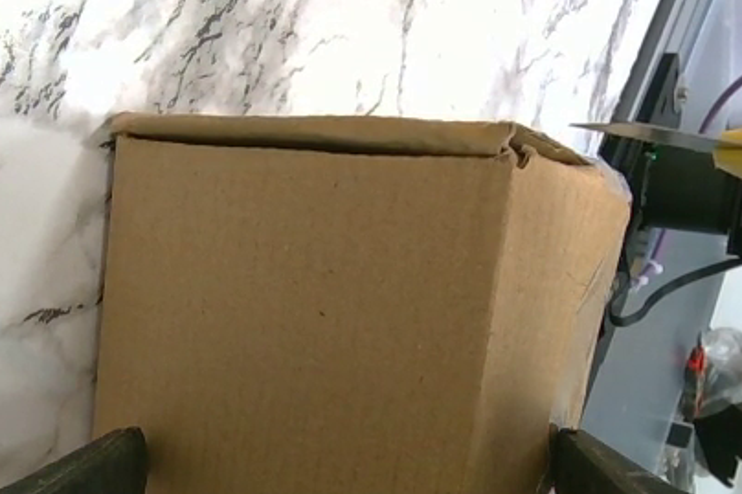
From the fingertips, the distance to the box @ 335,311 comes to 1.5 inches.
